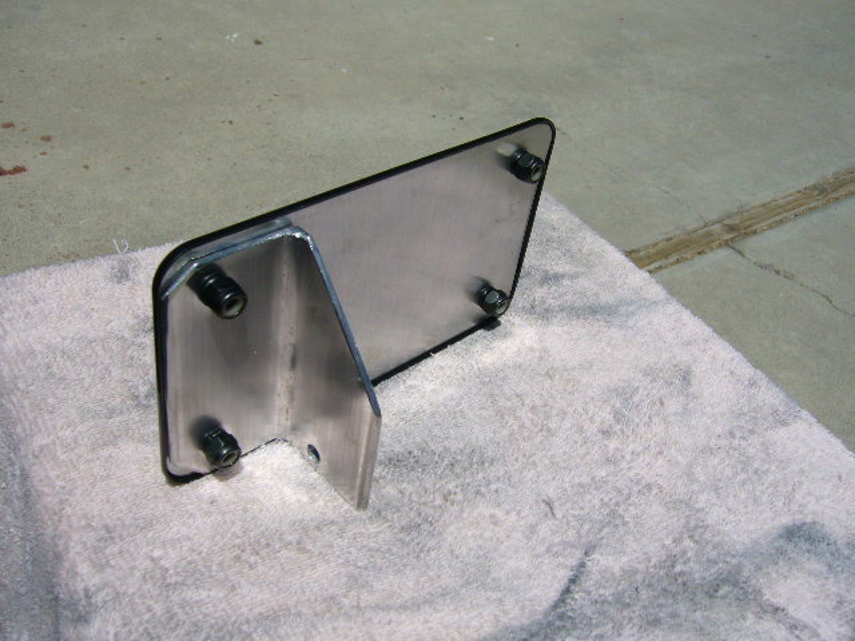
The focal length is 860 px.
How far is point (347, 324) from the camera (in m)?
0.291
